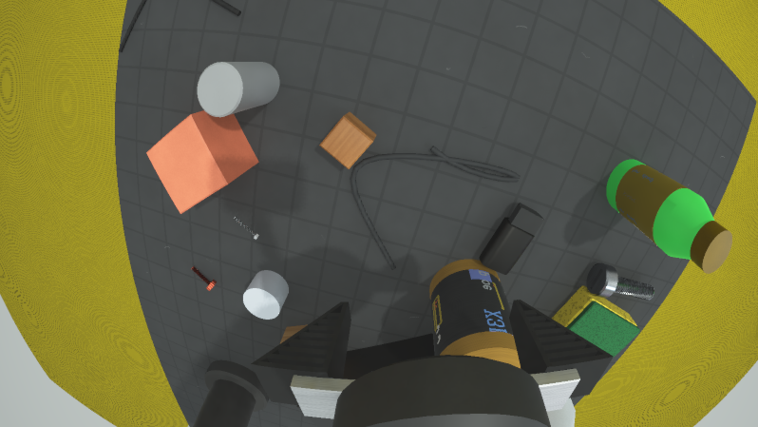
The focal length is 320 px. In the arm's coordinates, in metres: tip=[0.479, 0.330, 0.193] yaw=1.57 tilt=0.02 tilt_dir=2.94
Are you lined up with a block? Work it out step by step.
Block: pixel (348, 140)
Going straight down, the gripper lands at: (422, 211)
Offset right in the image: about -0.048 m
Offset up in the image: about 0.059 m
Image right, in the arm's axes = (cos(yaw), sin(yaw)) = (cos(1.57), sin(1.57)) = (0.001, 1.000)
Image up, in the arm's axes = (-sin(yaw), cos(yaw)) = (-1.000, 0.001)
Move = offset right * image right + offset up * image up = -0.048 * (0.001, 1.000) + 0.059 * (-1.000, 0.001) = (-0.059, -0.048) m
New position = tip + move = (0.479, 0.330) + (-0.059, -0.048) = (0.420, 0.282) m
Distance to move = sqrt((-0.059)^2 + (-0.048)^2) = 0.076 m
Lined up (within 0.02 m)? 0.076 >= 0.02, so no
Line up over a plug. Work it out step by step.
Plug: pixel (511, 239)
Going straight down, the gripper lands at: (422, 211)
Offset right in the image: about 0.066 m
Offset up in the image: about -0.015 m
Image right, in the arm's axes = (cos(yaw), sin(yaw)) = (cos(1.57), sin(1.57)) = (0.001, 1.000)
Image up, in the arm's axes = (-sin(yaw), cos(yaw)) = (-1.000, 0.001)
Move = offset right * image right + offset up * image up = 0.066 * (0.001, 1.000) + (-0.015) * (-1.000, 0.001) = (0.015, 0.066) m
New position = tip + move = (0.479, 0.330) + (0.015, 0.066) = (0.494, 0.396) m
Distance to move = sqrt(0.015^2 + 0.066^2) = 0.068 m
Lined up before moving (within 0.02 m)? 0.068 >= 0.02, so no
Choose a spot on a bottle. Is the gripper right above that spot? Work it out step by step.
Bottle: pixel (471, 313)
Going straight down, the gripper lands at: (422, 211)
Offset right in the image: about 0.030 m
Offset up in the image: about -0.043 m
Image right, in the arm's axes = (cos(yaw), sin(yaw)) = (cos(1.57), sin(1.57)) = (0.001, 1.000)
Image up, in the arm's axes = (-sin(yaw), cos(yaw)) = (-1.000, 0.001)
Move = offset right * image right + offset up * image up = 0.030 * (0.001, 1.000) + (-0.043) * (-1.000, 0.001) = (0.043, 0.030) m
New position = tip + move = (0.479, 0.330) + (0.043, 0.030) = (0.522, 0.360) m
Distance to move = sqrt(0.043^2 + 0.030^2) = 0.052 m
Lined up (within 0.02 m)? 0.052 >= 0.02, so no
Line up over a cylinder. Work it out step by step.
Cylinder: pixel (266, 295)
Going straight down, the gripper lands at: (422, 211)
Offset right in the image: about -0.128 m
Offset up in the image: about -0.062 m
Image right, in the arm's axes = (cos(yaw), sin(yaw)) = (cos(1.57), sin(1.57)) = (0.001, 1.000)
Image up, in the arm's axes = (-sin(yaw), cos(yaw)) = (-1.000, 0.001)
Move = offset right * image right + offset up * image up = -0.128 * (0.001, 1.000) + (-0.062) * (-1.000, 0.001) = (0.062, -0.128) m
New position = tip + move = (0.479, 0.330) + (0.062, -0.128) = (0.541, 0.202) m
Distance to move = sqrt(0.062^2 + (-0.128)^2) = 0.142 m
Lined up before moving (within 0.02 m)? 0.142 >= 0.02, so no
